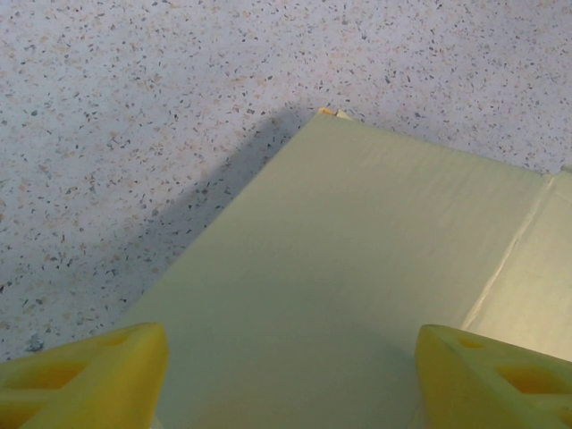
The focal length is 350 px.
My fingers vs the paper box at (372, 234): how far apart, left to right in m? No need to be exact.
Right 0.03 metres.

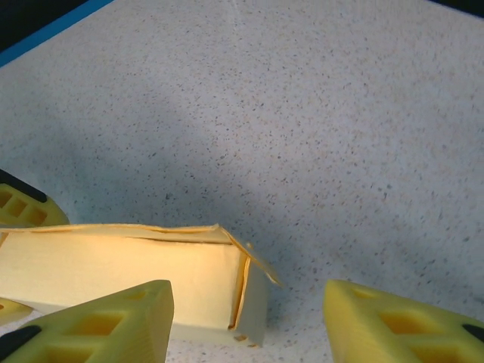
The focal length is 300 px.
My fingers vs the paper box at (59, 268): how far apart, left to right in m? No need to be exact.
Left 0.10 metres.

